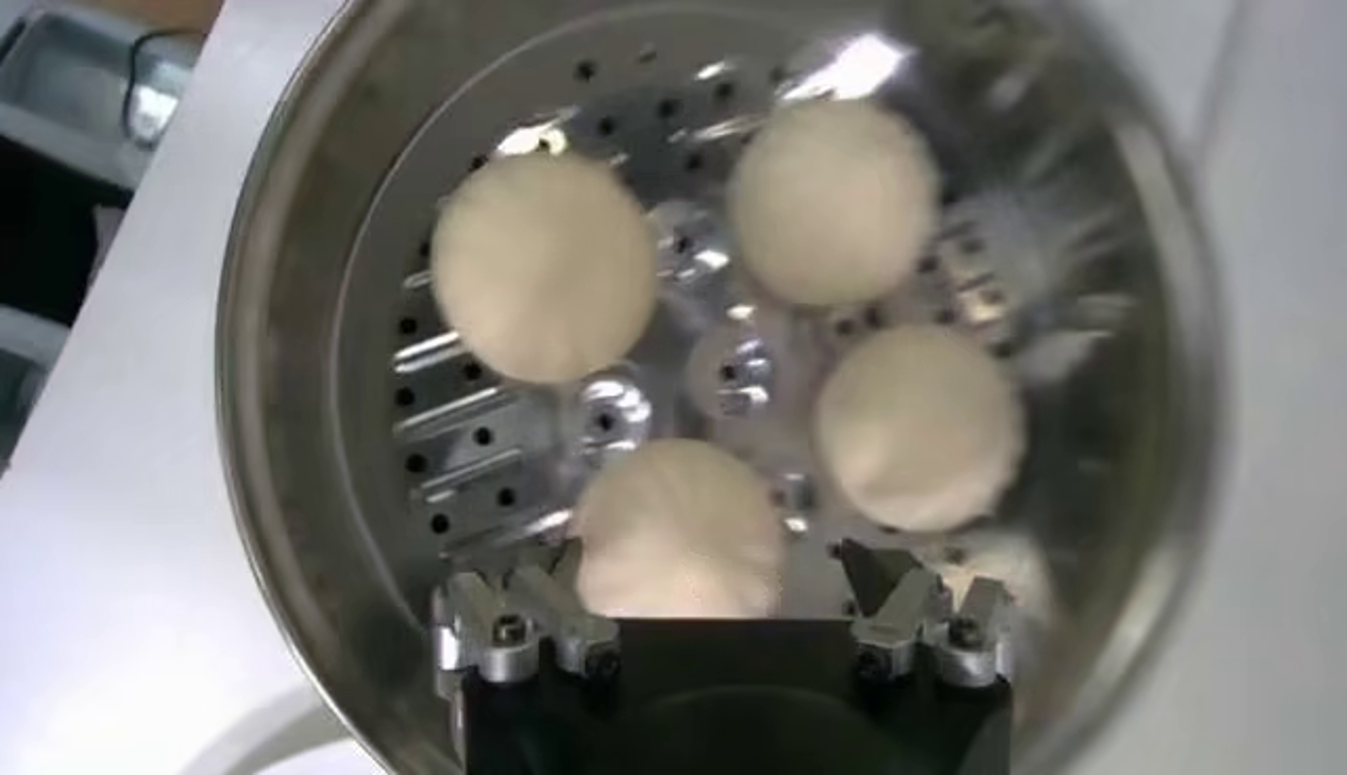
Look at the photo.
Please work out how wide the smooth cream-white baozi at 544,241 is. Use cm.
6.9 centimeters

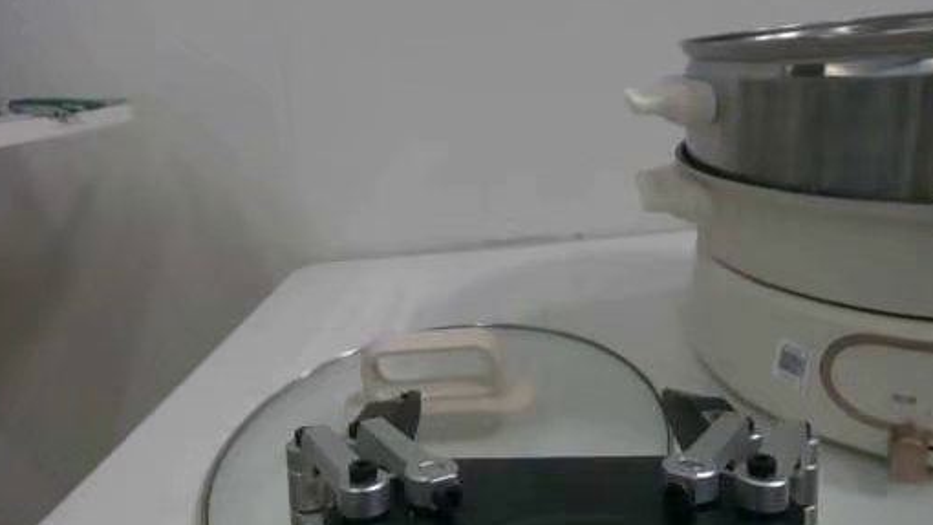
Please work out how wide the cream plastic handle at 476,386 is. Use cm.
4.2 centimeters

